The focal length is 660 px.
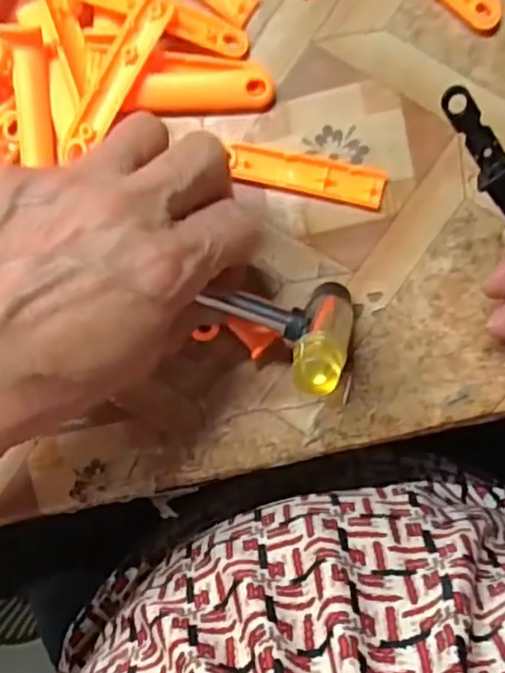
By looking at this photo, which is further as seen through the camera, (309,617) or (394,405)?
(394,405)

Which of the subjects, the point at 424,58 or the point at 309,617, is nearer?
the point at 309,617

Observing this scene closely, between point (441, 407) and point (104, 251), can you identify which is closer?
point (104, 251)

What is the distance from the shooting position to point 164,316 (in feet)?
0.738

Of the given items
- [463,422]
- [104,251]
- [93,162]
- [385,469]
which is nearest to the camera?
[104,251]

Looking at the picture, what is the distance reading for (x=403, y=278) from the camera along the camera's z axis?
0.297 meters

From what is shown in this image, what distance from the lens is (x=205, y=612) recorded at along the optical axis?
0.268 metres

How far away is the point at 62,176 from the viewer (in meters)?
0.232

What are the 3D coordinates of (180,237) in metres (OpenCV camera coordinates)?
(-0.024, -0.031, 0.231)

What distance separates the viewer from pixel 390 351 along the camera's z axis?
294 millimetres

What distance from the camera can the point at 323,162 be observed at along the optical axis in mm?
300

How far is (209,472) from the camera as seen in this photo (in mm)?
295

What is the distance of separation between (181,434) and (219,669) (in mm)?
106

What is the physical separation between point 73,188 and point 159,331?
0.053 meters

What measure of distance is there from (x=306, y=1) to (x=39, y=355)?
0.651 ft

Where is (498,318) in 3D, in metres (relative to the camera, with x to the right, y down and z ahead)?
(0.100, -0.005, 0.274)

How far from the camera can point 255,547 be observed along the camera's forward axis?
297 millimetres

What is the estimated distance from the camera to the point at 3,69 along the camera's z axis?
12.05 inches

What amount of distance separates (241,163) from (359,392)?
111mm

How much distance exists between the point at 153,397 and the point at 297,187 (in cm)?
11.0

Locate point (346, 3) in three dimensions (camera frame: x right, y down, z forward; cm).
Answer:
(4.0, -13.5, 30.9)

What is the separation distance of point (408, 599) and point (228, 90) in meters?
0.224

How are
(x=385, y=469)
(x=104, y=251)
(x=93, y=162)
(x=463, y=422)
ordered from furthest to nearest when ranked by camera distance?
1. (x=385, y=469)
2. (x=463, y=422)
3. (x=93, y=162)
4. (x=104, y=251)
